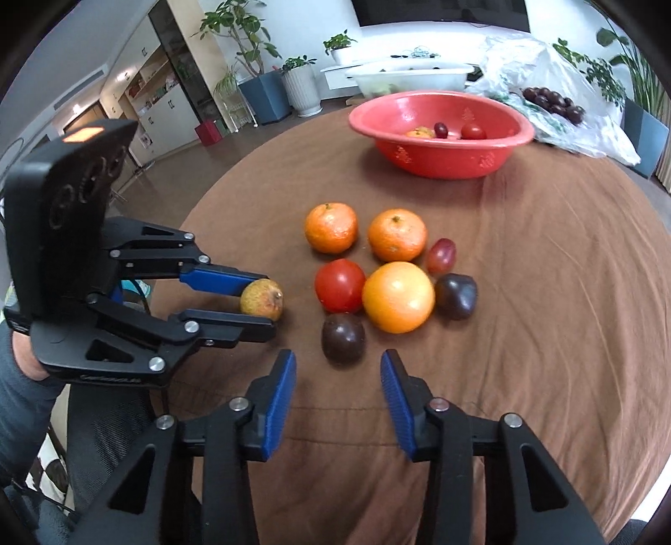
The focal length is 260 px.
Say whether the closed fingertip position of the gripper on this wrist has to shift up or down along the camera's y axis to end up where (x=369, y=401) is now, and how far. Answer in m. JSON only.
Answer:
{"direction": "down", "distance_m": 0.022}

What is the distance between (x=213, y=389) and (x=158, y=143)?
4757mm

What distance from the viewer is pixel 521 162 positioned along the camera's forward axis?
0.21 metres

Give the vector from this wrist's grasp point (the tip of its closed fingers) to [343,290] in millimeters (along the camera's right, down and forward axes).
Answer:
(3, -36, 13)

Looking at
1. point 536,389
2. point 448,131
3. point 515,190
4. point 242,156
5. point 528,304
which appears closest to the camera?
point 536,389

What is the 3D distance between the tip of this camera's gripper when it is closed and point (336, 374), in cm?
1.5

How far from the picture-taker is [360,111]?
0.784ft

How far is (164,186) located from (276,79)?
62.20 inches

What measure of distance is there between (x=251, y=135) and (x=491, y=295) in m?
2.60

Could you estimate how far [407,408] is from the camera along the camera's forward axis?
76 millimetres

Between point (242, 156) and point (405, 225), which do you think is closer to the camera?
point (405, 225)

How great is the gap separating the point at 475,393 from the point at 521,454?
0.06 m

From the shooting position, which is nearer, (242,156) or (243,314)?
(243,314)

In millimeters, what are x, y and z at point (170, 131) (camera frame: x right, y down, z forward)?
(-2454, -2372, 2675)

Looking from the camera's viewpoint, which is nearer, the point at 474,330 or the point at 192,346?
the point at 192,346

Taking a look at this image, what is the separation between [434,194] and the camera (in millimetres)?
208

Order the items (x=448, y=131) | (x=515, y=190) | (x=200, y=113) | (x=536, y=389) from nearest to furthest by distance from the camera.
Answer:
(x=536, y=389)
(x=515, y=190)
(x=448, y=131)
(x=200, y=113)

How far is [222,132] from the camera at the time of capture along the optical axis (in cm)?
239.3

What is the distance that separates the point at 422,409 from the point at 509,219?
179 mm

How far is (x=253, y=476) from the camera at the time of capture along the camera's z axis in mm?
113

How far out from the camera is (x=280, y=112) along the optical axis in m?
2.02

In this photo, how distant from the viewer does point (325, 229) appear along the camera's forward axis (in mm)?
173

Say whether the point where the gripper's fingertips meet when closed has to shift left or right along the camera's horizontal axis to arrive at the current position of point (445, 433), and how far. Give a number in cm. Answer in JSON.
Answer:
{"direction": "right", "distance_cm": 3.1}

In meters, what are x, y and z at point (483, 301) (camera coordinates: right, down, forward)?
(0.091, 0.007, 0.140)

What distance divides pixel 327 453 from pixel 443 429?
0.250ft

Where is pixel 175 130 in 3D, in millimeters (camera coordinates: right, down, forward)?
(-2325, -2330, 2645)

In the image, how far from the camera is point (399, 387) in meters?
0.09
